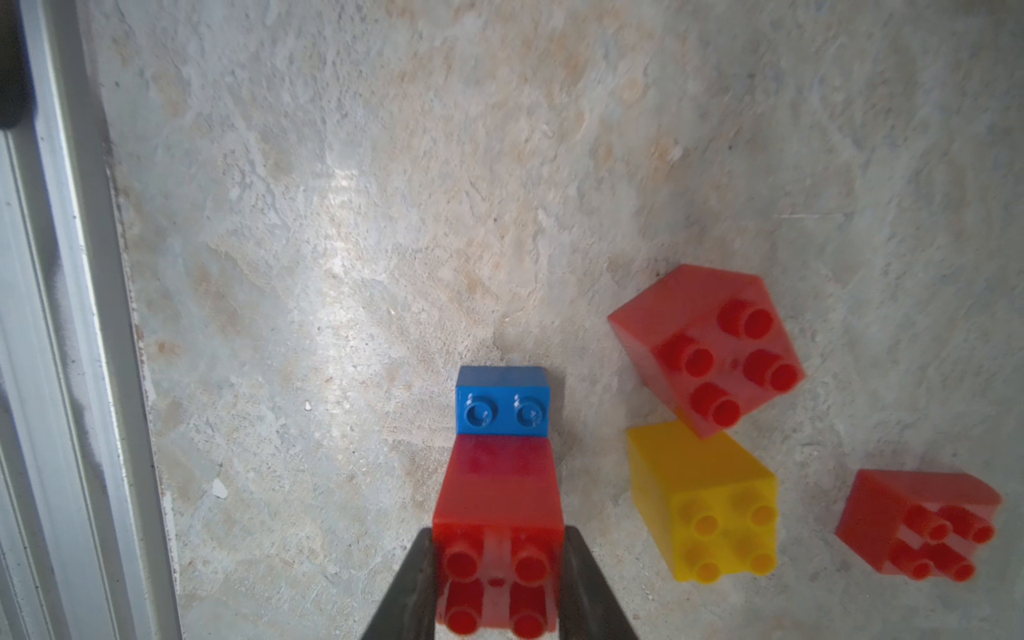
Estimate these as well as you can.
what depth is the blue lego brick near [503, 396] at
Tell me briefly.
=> Somewhere near 118 millimetres.
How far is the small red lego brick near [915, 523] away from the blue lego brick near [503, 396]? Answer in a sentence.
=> They're about 160 millimetres apart.
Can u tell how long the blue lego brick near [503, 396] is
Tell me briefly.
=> around 31 millimetres
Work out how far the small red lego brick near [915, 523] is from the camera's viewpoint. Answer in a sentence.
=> Its depth is about 132 millimetres.
